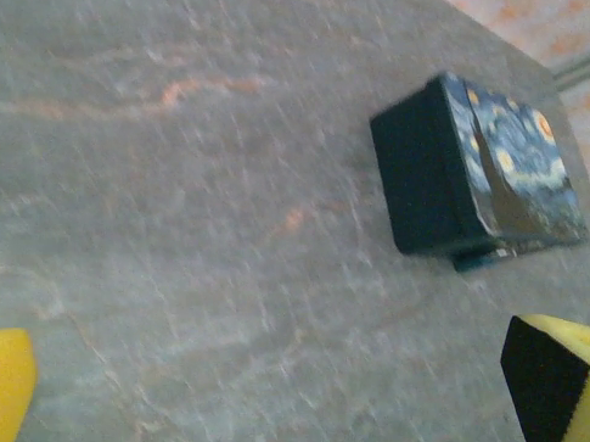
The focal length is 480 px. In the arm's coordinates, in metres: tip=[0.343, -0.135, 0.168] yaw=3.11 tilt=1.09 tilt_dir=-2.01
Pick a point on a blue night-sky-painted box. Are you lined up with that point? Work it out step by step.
Blue night-sky-painted box: at (478, 186)
Going straight down, the gripper lands at: (52, 386)
Error right in the image ≈ 0.236 m
Error up in the image ≈ 0.129 m
Image right, in the arm's axes = (cos(yaw), sin(yaw)) = (cos(3.11), sin(3.11)) = (-1.000, 0.032)
Image up, in the arm's axes = (-sin(yaw), cos(yaw)) = (-0.032, -1.000)
Move = error right × image right + error up × image up = 0.236 × (-1.000, 0.032) + 0.129 × (-0.032, -1.000) = (-0.240, -0.121) m
New position = tip + move = (0.343, -0.135) + (-0.240, -0.121) = (0.103, -0.256) m
Distance to move = √((-0.240)² + (-0.121)²) = 0.269 m
Lined up (within 0.02 m)? 0.269 ≥ 0.02, so no
